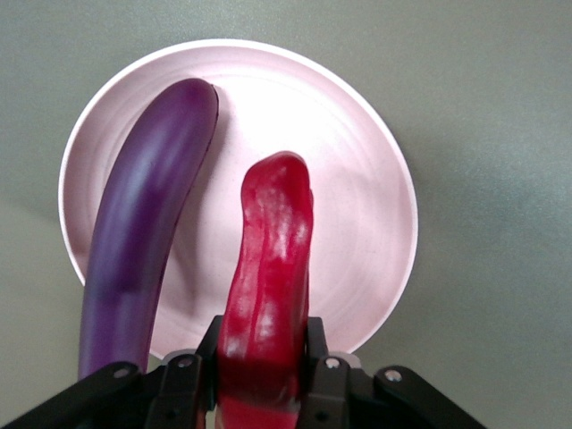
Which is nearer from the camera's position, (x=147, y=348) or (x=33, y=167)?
(x=147, y=348)

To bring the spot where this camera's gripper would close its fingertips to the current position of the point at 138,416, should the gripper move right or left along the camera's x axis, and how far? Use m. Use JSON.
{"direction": "left", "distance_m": 0.036}

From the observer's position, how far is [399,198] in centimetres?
18.0

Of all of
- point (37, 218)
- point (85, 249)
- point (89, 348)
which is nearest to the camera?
point (89, 348)

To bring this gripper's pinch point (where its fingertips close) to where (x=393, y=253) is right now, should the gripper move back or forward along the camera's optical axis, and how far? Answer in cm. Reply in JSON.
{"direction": "forward", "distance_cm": 2.8}

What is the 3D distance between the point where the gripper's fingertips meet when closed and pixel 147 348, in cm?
7.5

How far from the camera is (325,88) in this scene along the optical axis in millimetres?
167

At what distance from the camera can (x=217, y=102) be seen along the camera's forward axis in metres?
0.181

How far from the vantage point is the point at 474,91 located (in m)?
0.179

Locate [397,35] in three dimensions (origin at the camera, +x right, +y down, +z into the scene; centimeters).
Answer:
(5.5, -9.3, 17.4)

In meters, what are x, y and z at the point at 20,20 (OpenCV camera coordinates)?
(-0.147, -0.108, 0.189)

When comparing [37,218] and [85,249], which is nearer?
[85,249]

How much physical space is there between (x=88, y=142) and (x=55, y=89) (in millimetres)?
45

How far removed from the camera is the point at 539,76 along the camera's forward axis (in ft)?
0.571

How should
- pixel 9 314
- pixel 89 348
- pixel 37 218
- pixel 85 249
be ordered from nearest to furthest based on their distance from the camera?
pixel 89 348
pixel 85 249
pixel 37 218
pixel 9 314

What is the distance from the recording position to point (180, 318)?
0.753 ft

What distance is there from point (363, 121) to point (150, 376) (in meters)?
0.142

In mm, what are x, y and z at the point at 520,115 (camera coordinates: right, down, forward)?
(122, -54, 181)

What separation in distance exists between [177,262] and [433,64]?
0.186 meters

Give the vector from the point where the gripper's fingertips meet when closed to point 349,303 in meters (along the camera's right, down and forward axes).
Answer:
(0.047, -0.011, 0.045)

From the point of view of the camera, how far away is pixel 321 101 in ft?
0.568

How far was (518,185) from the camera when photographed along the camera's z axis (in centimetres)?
19.2

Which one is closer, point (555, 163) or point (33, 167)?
point (555, 163)

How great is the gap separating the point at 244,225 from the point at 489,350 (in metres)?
0.199

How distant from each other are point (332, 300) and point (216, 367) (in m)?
0.100

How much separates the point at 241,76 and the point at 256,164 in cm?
7.2

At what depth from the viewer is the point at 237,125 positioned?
0.189 metres
